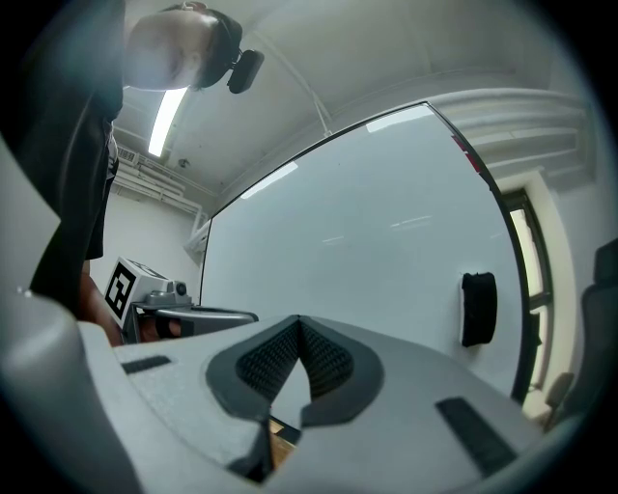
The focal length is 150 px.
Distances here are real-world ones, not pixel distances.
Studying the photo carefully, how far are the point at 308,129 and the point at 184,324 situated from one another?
7.850 feet

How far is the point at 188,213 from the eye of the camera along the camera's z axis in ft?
8.12

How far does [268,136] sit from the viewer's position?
1.83m

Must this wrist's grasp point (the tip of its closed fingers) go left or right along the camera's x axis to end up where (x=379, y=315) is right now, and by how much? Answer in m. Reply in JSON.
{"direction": "right", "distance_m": 0.157}

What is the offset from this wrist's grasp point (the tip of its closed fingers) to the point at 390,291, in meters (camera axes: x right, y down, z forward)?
(0.180, 0.043, 0.166)

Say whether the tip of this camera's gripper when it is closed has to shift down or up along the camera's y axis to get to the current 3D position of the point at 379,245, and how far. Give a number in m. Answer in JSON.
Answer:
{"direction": "up", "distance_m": 0.054}

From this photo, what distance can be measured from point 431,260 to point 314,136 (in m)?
2.07

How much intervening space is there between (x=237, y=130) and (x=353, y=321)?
2545 mm

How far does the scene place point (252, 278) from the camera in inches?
20.28

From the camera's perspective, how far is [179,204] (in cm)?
219.8

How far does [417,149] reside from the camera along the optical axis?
0.29 m

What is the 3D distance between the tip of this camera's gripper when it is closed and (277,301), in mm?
351

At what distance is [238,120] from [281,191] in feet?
6.51

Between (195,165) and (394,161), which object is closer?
(394,161)

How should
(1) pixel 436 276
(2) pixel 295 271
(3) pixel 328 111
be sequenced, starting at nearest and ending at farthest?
(1) pixel 436 276
(2) pixel 295 271
(3) pixel 328 111

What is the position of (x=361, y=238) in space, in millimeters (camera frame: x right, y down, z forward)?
(129, -17, 337)

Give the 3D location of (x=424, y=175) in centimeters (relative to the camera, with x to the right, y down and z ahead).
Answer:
(28.3, -17.2, 27.7)

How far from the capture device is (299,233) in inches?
17.51

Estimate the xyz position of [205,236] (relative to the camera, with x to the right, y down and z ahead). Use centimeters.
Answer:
(-160.9, -14.2, 201.6)

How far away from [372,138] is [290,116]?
1.89 m

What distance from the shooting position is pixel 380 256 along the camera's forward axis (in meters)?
0.30

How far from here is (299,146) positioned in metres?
1.77

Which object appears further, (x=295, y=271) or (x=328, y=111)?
(x=328, y=111)

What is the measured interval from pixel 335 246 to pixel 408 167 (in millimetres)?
285

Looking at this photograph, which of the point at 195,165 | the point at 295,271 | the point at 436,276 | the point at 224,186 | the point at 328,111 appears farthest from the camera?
the point at 224,186

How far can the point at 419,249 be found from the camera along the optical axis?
25.9cm

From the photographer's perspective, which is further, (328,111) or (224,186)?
(224,186)
